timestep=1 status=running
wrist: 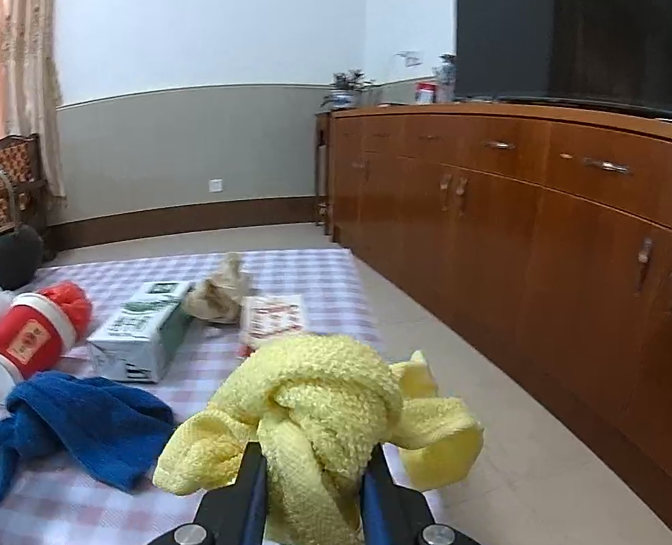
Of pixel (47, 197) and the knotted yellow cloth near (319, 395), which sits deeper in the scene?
pixel (47, 197)

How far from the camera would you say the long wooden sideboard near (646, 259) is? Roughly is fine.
67 cm

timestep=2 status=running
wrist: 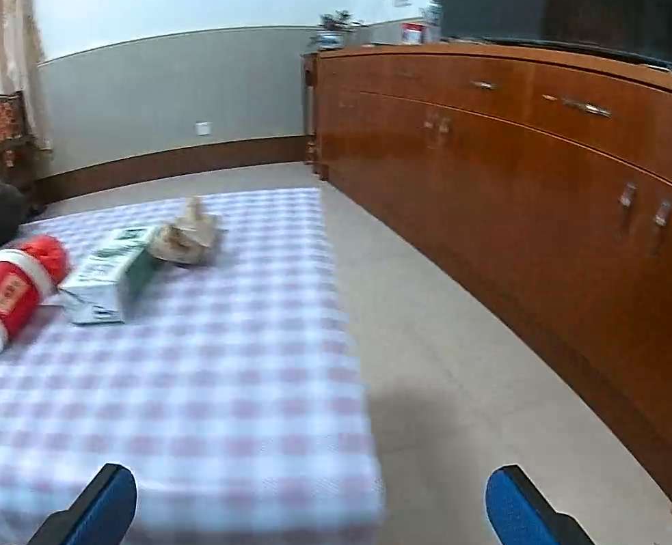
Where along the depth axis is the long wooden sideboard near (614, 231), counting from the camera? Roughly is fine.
73 cm

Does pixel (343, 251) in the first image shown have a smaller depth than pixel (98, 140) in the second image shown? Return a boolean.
true

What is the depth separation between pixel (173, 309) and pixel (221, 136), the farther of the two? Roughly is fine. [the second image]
228 cm

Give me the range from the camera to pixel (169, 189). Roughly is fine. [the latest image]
234 cm

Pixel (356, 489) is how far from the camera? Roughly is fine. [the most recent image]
18 cm

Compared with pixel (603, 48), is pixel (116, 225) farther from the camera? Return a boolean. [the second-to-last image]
true

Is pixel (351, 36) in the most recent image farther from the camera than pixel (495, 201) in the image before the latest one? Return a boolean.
true

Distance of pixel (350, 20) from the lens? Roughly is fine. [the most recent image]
236 cm

